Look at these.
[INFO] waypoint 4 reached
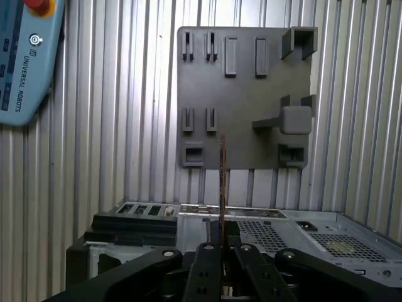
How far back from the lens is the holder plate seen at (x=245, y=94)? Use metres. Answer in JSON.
{"answer_m": 0.380}

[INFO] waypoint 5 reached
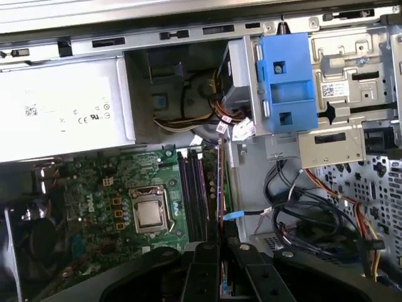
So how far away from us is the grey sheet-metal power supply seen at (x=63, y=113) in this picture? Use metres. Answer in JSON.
{"answer_m": 0.214}

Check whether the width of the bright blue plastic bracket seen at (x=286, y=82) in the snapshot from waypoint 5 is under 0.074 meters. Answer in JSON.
{"answer": true}

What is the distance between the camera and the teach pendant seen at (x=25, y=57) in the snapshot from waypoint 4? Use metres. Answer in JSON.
{"answer_m": 0.341}

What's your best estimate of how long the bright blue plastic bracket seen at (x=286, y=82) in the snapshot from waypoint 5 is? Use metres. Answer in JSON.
{"answer_m": 0.081}

